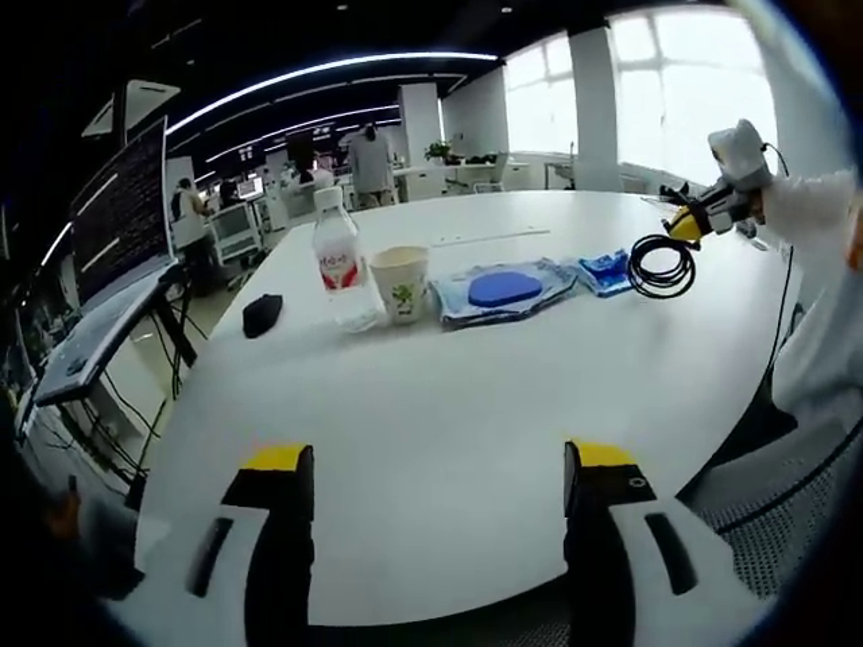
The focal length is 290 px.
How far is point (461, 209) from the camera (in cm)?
88.0
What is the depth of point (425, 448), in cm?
20.8
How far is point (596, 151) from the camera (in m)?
2.376
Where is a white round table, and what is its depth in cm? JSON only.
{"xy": [445, 417], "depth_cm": 23.2}
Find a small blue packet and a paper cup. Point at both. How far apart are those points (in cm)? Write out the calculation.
Small blue packet: at (603, 270), depth: about 39.8 cm
Paper cup: at (402, 283), depth: about 31.8 cm
Difference in the image plane: about 30.7 cm
Depth difference = 39.8 - 31.8 = 8.0 cm
Distance = sqrt(difference in the image plane^2 + depth difference^2) = sqrt(30.7^2 + 8.0^2) = 31.7 cm
